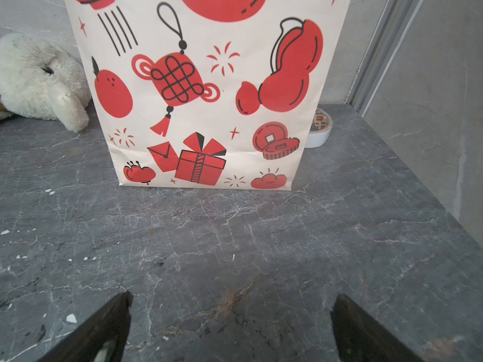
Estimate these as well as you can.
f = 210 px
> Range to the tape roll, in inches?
Approximately 13.4 in
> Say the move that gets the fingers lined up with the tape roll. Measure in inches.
6.0 in to the right / 0.7 in up
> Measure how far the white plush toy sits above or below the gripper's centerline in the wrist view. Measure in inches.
3.4 in up
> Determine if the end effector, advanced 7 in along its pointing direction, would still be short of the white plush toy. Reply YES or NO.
YES
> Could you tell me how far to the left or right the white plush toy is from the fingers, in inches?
11.3 in to the left
